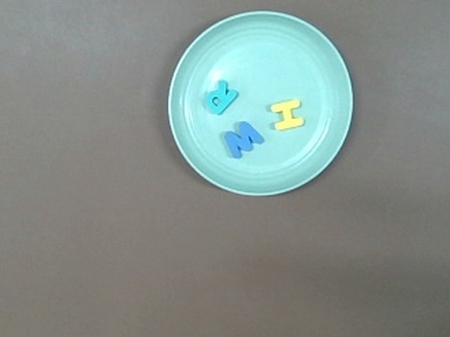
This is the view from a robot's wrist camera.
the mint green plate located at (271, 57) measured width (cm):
19.9
